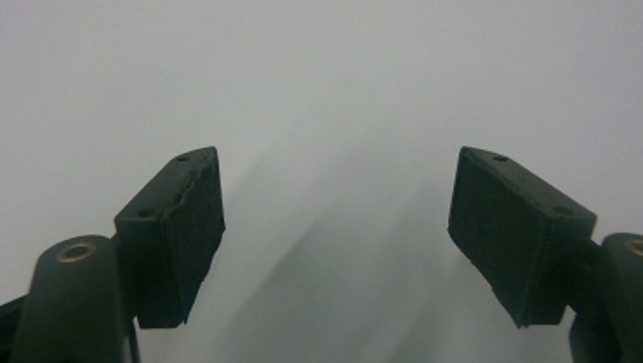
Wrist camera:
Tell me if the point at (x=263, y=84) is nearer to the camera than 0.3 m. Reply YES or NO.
YES.

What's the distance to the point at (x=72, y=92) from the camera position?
Roughly 0.170 m from the viewpoint.

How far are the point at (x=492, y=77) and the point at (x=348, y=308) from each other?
~0.101 m

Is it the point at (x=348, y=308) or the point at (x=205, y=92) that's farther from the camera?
the point at (x=205, y=92)

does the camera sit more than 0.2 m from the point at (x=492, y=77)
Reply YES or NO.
NO.

